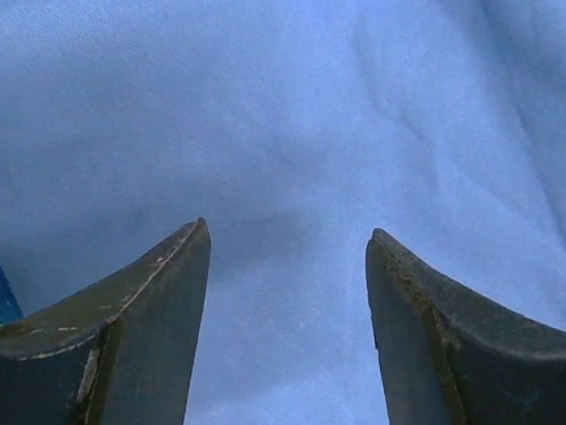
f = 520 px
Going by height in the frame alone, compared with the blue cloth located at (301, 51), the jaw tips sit lower.
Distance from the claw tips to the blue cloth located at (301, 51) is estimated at 0.070 m.
